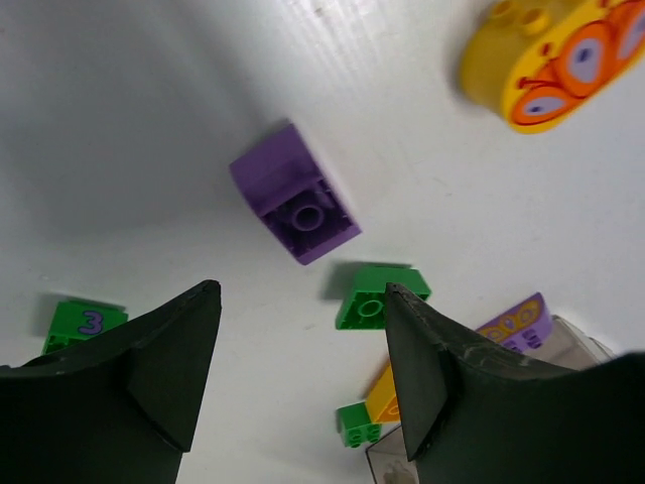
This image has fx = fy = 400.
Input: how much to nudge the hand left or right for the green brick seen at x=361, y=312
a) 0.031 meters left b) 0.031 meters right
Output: b
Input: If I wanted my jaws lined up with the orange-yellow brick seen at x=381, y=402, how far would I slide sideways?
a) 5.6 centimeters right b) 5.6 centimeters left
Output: a
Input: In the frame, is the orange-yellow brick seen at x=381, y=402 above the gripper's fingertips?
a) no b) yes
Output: a
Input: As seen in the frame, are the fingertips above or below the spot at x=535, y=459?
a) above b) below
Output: a
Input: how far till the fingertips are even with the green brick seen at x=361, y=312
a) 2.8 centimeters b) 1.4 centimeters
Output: a
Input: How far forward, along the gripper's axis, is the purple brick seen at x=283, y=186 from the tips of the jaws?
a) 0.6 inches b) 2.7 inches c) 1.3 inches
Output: c
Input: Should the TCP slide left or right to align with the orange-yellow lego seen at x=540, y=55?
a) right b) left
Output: a
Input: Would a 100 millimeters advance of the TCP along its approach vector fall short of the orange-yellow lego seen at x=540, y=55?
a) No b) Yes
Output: a
